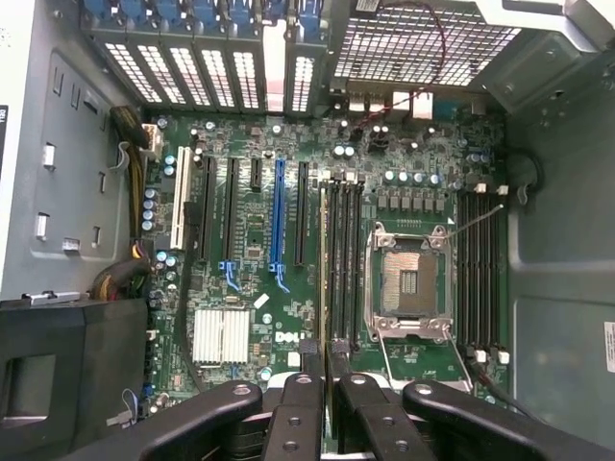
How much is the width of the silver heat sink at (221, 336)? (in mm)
It's about 43 millimetres across.
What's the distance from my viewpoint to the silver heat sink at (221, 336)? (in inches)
12.2 inches or so.
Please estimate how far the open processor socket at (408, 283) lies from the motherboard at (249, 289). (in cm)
Estimated: 13.8 centimetres.
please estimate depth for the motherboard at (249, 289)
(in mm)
321 millimetres, roughly.
